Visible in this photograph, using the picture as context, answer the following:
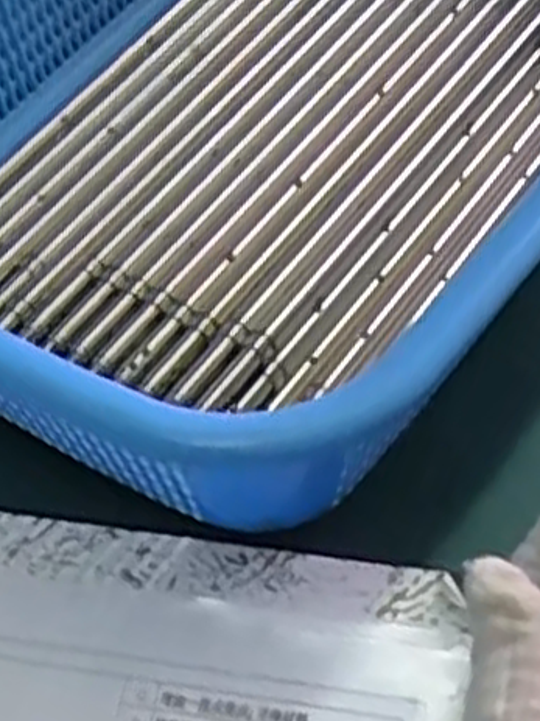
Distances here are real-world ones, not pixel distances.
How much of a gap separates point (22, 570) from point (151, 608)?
0.117 ft

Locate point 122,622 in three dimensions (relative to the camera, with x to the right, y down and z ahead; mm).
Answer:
(-36, 63, 272)

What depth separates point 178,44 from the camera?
38.2 centimetres

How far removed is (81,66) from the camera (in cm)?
39.9

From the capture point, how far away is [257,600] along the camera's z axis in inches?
10.78

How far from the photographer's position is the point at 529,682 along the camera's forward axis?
0.625 feet

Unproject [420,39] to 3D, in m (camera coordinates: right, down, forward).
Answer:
(0.048, -0.101, 0.380)

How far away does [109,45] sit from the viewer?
0.406 metres

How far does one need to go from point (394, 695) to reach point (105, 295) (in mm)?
136

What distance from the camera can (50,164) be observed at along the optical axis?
1.168 feet

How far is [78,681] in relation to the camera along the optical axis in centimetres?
26.3

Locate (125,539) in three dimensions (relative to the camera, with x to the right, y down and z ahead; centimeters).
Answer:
(-3.7, 4.5, 28.6)

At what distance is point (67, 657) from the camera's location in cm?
26.8

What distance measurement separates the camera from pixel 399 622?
0.882ft
